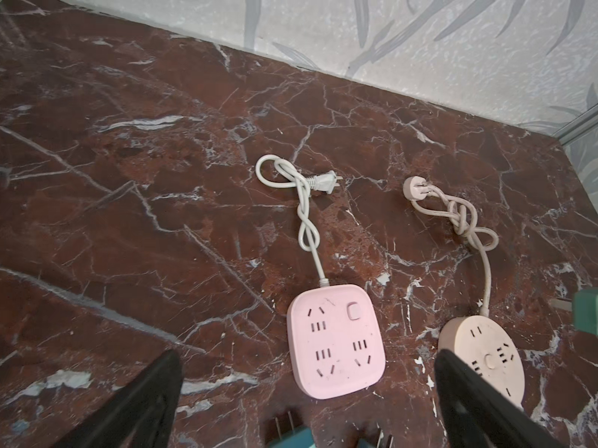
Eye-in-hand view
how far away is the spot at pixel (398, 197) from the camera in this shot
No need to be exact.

0.40 m.

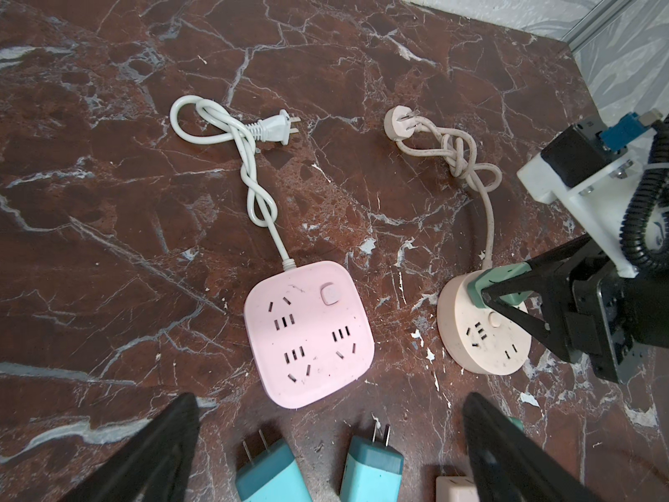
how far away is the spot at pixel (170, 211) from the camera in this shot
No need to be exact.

0.25 m.

